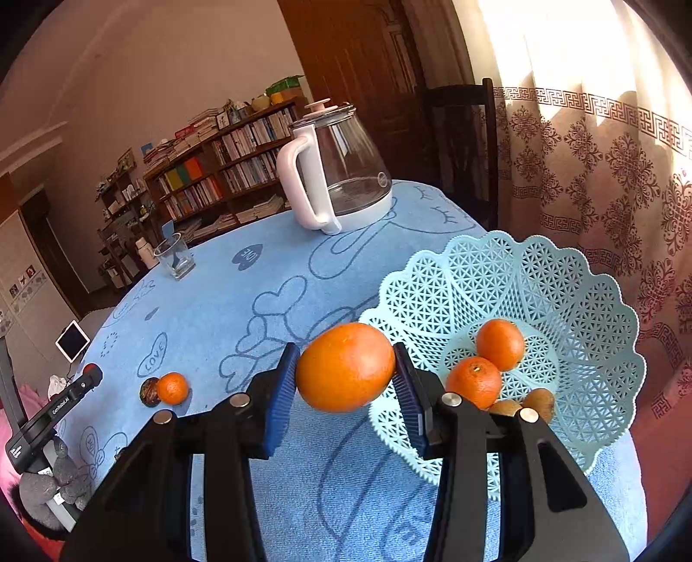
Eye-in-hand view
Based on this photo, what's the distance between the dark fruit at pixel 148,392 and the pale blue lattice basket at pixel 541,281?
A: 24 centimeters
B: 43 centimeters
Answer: B: 43 centimeters
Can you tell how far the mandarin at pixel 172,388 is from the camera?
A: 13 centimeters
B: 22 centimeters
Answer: B: 22 centimeters
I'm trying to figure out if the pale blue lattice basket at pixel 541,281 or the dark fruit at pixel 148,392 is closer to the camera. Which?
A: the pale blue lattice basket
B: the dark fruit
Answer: A: the pale blue lattice basket
